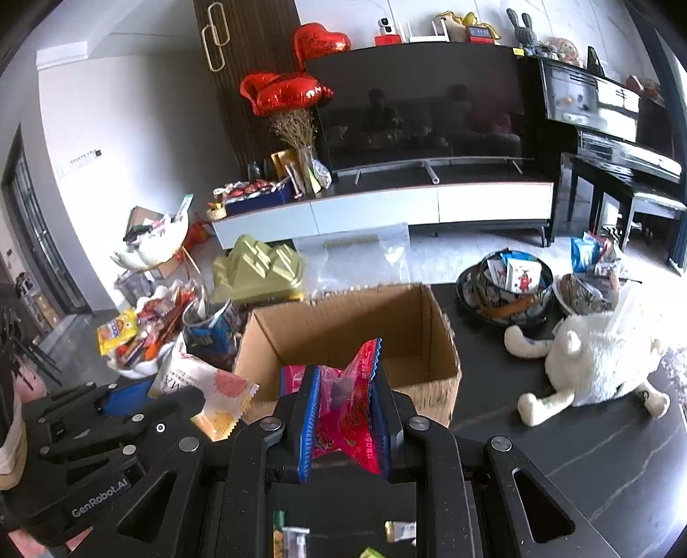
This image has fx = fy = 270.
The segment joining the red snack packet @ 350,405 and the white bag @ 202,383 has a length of 10.4 cm.
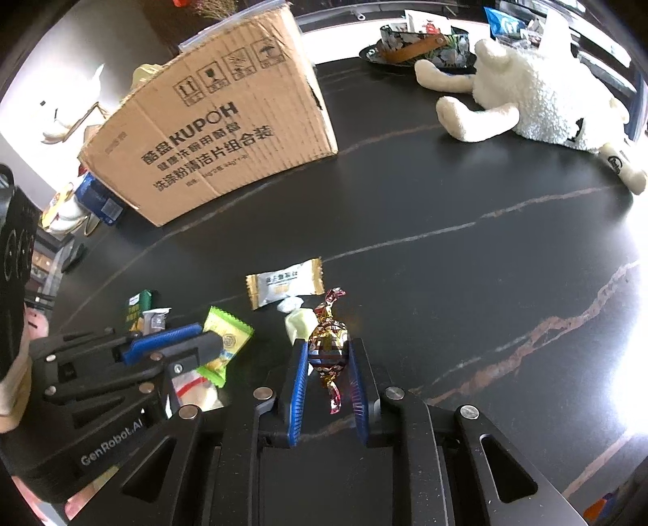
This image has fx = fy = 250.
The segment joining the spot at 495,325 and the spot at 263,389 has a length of 13.6 cm.
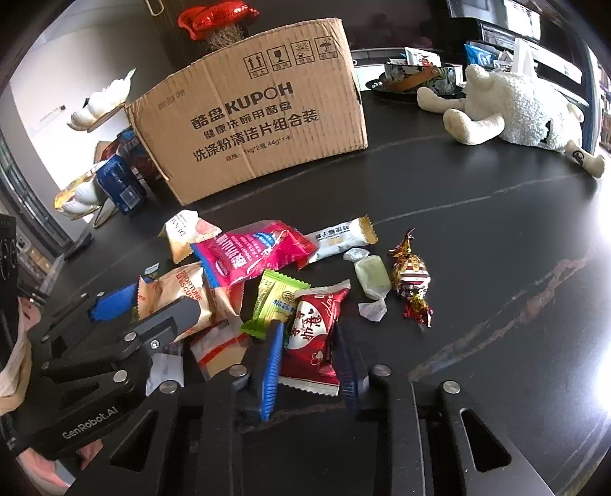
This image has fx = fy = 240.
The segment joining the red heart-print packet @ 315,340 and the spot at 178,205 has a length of 27.5 cm.
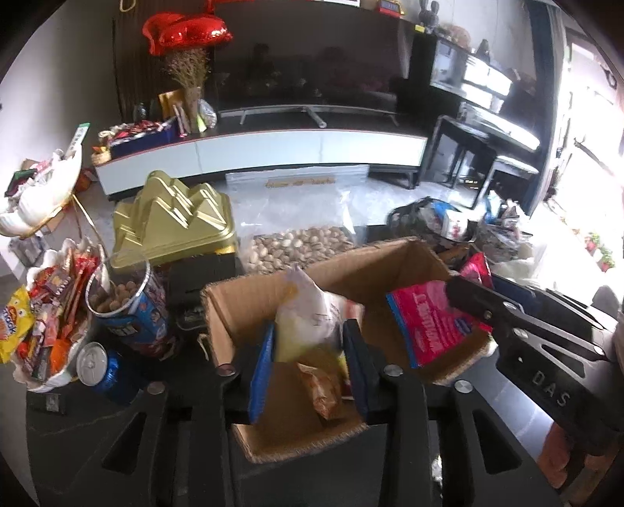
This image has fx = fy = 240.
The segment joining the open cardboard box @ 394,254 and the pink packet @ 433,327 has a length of 13.5 cm.
